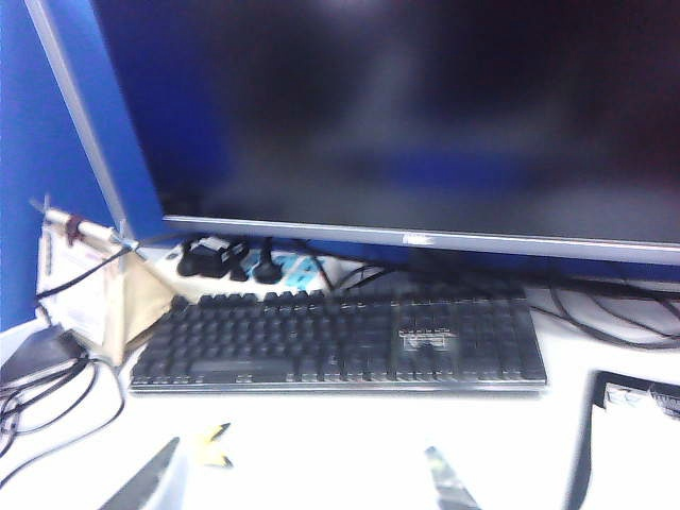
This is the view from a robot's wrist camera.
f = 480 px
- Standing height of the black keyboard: 4.8cm
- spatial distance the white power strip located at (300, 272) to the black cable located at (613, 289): 38.0cm
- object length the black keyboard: 42.0cm
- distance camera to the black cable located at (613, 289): 56.7cm
